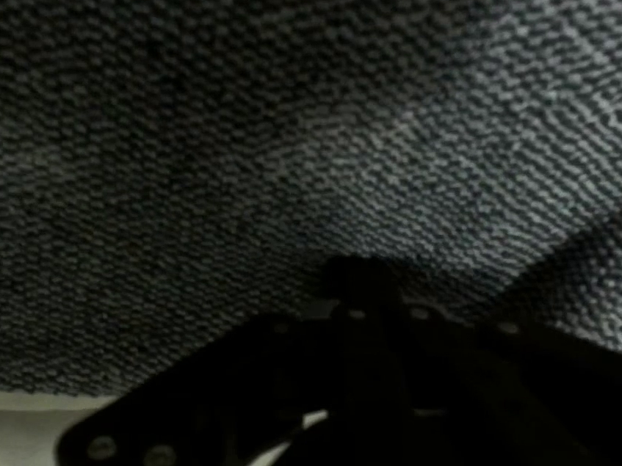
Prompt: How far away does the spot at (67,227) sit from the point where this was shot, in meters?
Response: 0.137 m

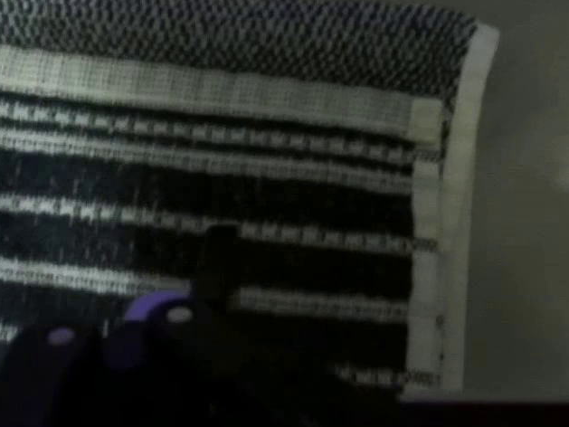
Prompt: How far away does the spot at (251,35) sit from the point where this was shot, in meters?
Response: 0.191 m

